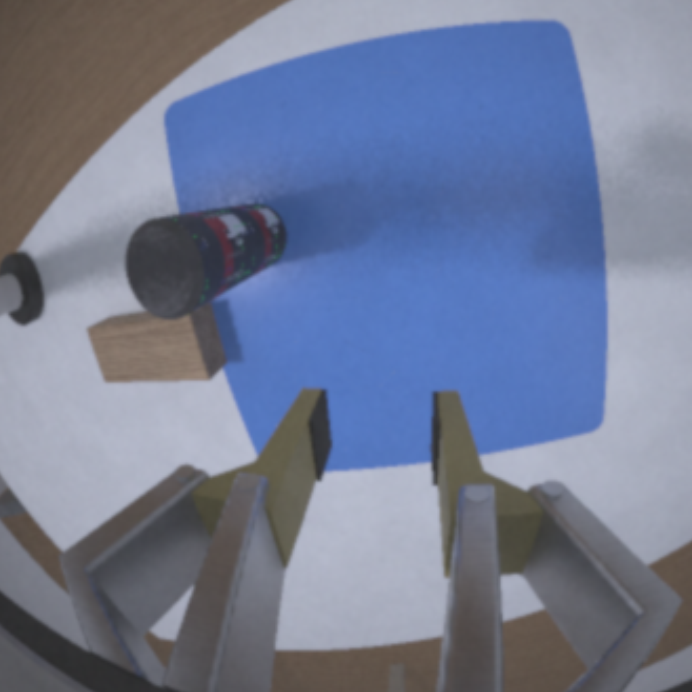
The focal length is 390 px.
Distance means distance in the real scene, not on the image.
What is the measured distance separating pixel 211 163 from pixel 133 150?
3.61 inches

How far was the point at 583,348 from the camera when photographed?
0.287 m

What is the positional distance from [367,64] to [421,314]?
0.655 feet

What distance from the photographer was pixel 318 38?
23.2 centimetres

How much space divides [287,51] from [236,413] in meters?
0.326

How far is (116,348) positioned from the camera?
329 millimetres

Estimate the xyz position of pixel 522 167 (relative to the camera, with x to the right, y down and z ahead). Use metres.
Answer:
(0.128, -0.130, 0.242)

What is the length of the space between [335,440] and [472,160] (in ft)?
0.889

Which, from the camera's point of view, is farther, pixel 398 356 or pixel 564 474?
pixel 564 474

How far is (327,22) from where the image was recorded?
225mm

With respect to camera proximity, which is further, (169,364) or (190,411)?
(190,411)

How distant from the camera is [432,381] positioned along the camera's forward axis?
322 mm

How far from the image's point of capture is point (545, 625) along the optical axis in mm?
1609

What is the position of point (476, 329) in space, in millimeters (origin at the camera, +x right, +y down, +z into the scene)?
(103, -12, 298)

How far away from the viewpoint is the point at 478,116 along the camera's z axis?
0.768 ft

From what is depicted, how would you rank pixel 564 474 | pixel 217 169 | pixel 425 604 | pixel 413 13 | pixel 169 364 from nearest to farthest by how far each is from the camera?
pixel 413 13
pixel 217 169
pixel 169 364
pixel 564 474
pixel 425 604

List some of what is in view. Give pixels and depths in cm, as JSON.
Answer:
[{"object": "can", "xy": [200, 255], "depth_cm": 17.6}, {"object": "block", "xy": [158, 348], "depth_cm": 31.7}]

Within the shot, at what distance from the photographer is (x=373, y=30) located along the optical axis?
0.730 feet
